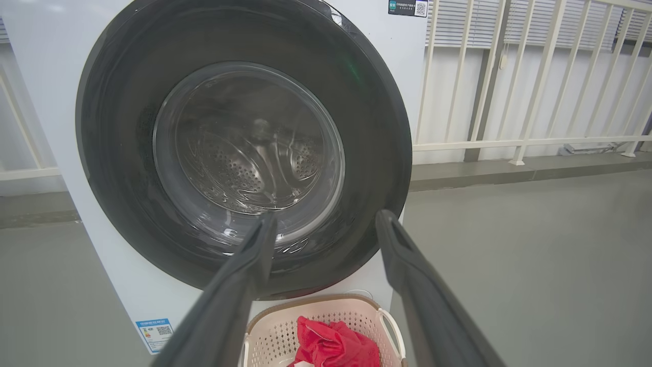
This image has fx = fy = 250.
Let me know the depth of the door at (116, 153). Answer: 34.9 cm or so.
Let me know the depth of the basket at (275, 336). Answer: 52.9 cm or so.
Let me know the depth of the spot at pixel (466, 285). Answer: 72.9 cm or so.
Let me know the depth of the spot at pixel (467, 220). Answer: 105.6 cm or so.
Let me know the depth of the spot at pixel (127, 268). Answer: 44.2 cm or so.
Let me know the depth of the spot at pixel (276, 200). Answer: 48.8 cm or so.
